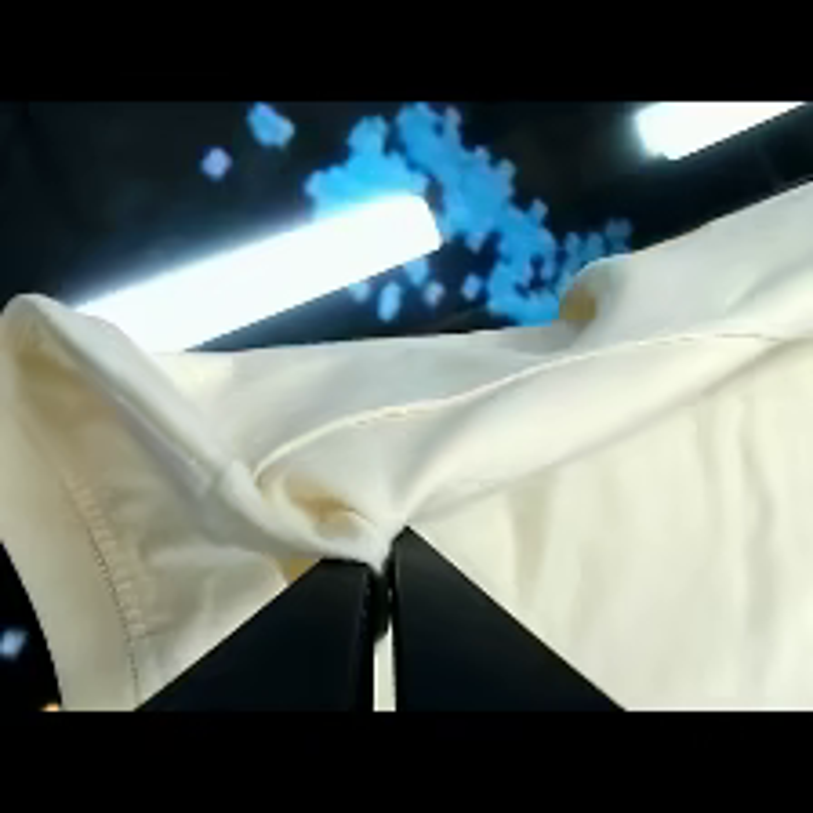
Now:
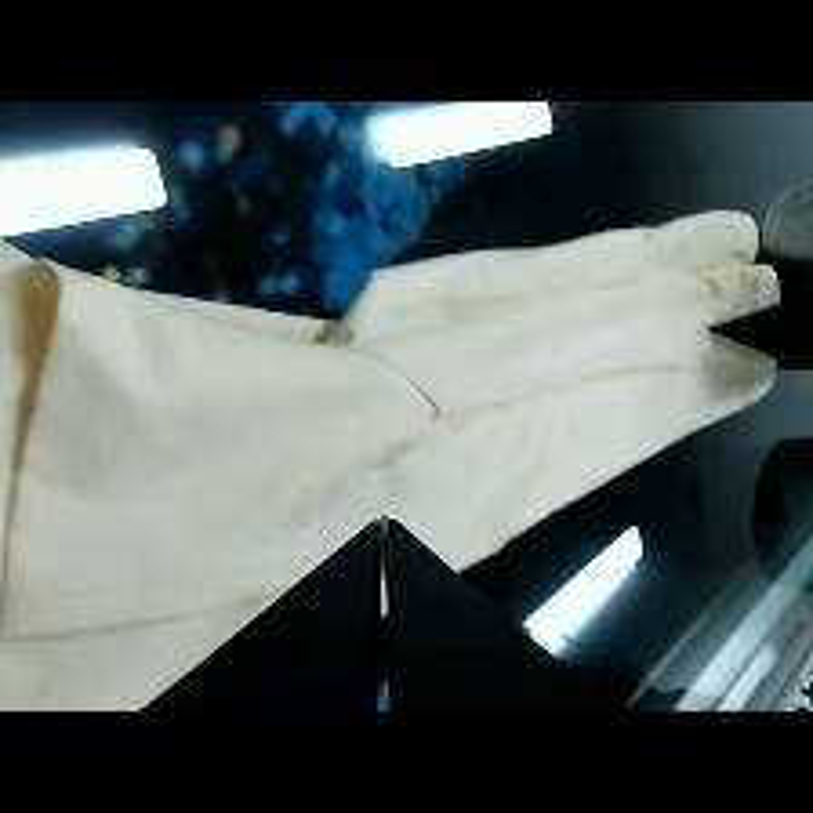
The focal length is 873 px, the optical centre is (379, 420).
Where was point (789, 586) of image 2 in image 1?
out of view
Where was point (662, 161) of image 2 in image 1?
out of view
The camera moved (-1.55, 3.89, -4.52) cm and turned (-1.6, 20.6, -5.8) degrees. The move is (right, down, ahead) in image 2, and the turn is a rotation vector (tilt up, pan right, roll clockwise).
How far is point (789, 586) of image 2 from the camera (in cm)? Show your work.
Match in image 1: out of view, so can't triangulate
Depth by eye ≈ 82.5 cm
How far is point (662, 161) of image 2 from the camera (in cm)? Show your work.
Match in image 1: out of view, so can't triangulate
Depth by eye ≈ 64.3 cm
